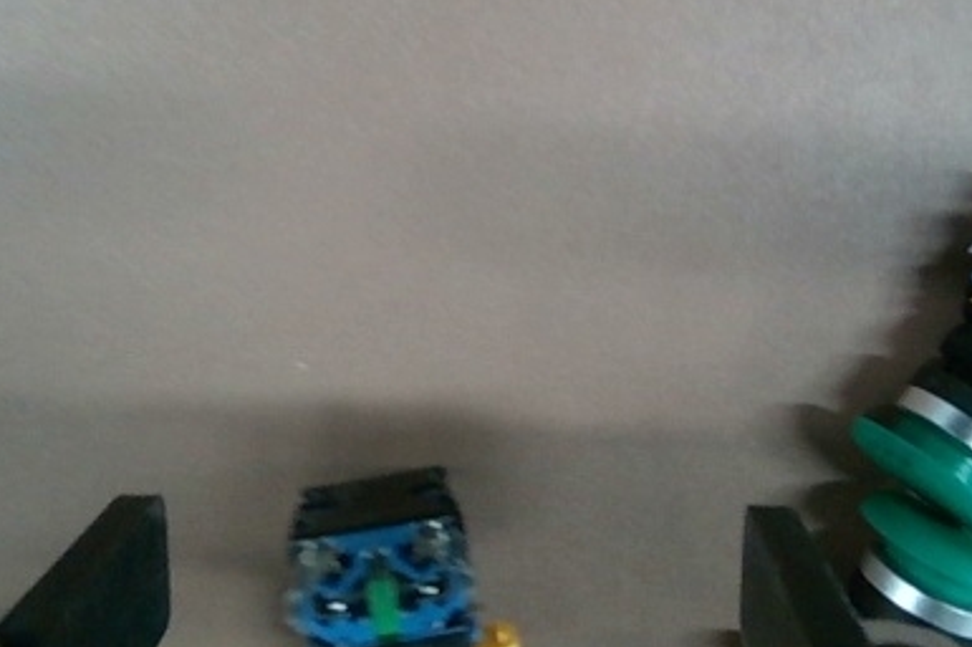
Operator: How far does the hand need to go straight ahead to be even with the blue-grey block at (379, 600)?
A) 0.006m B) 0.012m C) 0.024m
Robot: C)
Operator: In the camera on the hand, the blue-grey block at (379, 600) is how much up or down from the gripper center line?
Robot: Down: 0.019m
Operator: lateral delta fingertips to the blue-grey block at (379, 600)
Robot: Left: 0.017m
